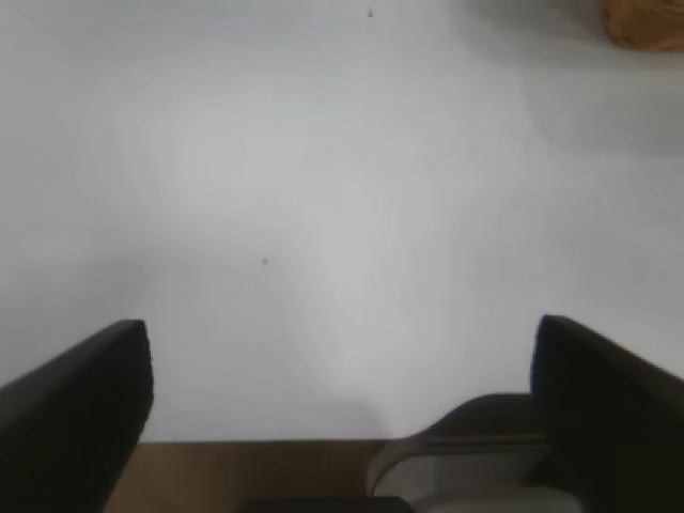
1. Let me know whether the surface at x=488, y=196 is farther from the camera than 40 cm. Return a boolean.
False
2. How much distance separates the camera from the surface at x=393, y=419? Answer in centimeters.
31.1 cm.
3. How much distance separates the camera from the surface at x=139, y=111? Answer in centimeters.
32.8 cm.
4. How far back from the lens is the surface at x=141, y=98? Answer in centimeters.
33.0 cm.
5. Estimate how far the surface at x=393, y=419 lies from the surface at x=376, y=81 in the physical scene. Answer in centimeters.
19.9 cm.
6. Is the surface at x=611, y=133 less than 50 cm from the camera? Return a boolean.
True
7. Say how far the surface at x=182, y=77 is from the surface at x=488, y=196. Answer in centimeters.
19.7 cm.
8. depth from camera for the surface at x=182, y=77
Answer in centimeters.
33.2 cm.
